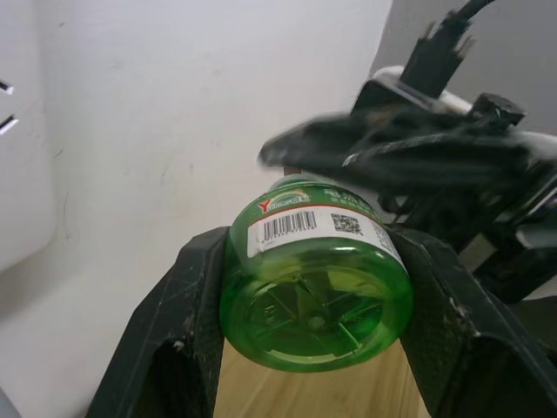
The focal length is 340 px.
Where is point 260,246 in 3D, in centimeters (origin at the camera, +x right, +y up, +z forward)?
(-0.4, -0.8, 7.2)

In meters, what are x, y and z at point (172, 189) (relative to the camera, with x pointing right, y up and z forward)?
(-0.092, 0.016, 0.296)

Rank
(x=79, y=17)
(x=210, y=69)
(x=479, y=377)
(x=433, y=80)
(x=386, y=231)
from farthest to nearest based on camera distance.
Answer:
(x=210, y=69)
(x=79, y=17)
(x=433, y=80)
(x=386, y=231)
(x=479, y=377)

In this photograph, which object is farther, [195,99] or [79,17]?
[195,99]

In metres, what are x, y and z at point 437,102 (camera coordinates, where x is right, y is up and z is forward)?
(0.055, 0.037, 0.119)

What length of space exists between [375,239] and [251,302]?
0.096ft

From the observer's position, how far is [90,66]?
188mm

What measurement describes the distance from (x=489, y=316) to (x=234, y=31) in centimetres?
28.2

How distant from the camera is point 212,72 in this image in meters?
0.278

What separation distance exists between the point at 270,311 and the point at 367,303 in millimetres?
21

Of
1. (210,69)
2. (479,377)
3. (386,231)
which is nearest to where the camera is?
(479,377)

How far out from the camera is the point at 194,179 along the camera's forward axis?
0.315 meters

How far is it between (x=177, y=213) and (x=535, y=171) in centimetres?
27.1

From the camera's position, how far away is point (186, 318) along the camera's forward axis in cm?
6.0

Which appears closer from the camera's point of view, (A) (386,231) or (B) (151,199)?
(A) (386,231)

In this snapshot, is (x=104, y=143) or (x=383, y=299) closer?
(x=383, y=299)

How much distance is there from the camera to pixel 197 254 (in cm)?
7.6

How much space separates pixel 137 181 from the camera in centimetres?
26.1

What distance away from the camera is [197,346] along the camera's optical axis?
0.200ft

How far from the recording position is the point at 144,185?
0.270 meters

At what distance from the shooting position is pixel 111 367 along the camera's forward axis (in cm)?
5.7

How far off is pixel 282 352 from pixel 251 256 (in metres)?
0.028

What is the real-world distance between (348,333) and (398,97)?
0.262 ft
